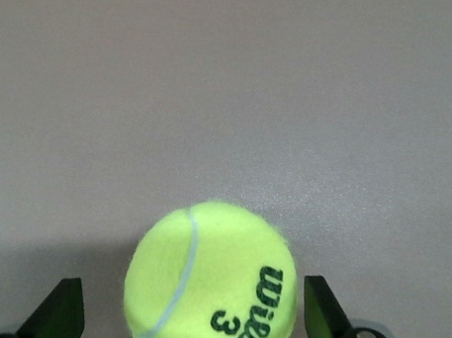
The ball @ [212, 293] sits 4.2 centimetres from the gripper's fingertips.
